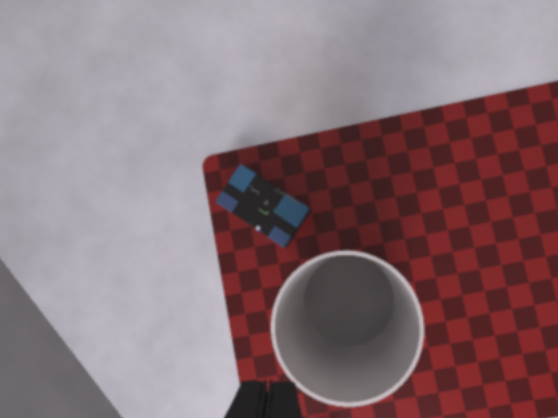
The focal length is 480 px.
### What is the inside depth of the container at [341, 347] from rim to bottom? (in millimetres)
138

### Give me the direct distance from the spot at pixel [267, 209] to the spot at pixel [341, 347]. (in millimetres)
126

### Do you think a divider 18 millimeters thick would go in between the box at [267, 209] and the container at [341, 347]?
yes

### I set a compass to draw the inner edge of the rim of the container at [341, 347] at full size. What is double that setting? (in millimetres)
79

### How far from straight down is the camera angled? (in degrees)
10

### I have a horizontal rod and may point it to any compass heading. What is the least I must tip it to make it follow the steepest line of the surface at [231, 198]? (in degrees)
0

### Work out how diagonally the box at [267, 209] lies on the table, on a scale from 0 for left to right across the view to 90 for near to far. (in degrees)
34

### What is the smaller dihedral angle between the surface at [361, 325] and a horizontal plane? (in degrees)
0

